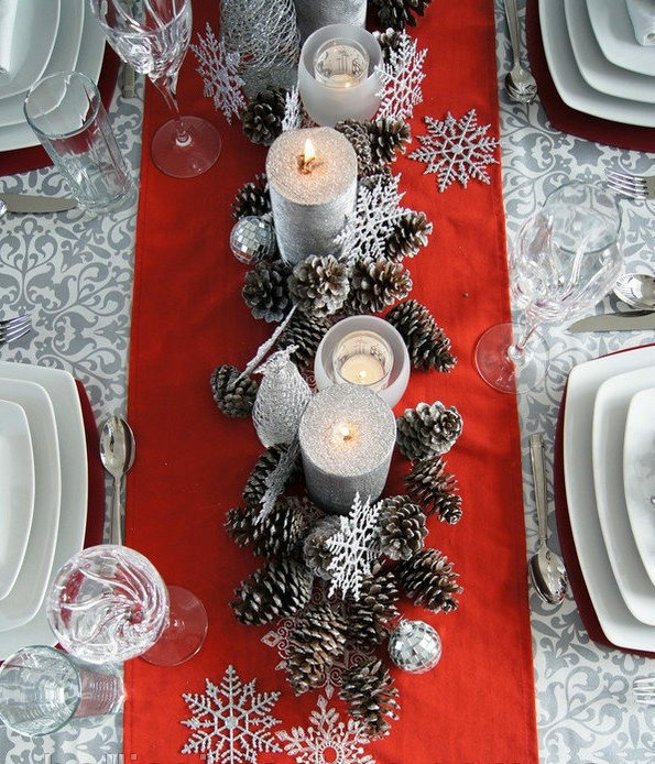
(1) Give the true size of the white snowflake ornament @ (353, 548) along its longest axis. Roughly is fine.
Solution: Around 0.09 metres.
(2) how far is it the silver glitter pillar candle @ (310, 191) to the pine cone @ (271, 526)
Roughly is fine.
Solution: Around 0.29 metres.
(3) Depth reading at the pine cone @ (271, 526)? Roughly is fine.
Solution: Around 1.15 metres.
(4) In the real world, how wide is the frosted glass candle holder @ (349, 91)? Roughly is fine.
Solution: Around 0.08 metres.
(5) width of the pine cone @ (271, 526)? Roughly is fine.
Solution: Around 0.05 metres.
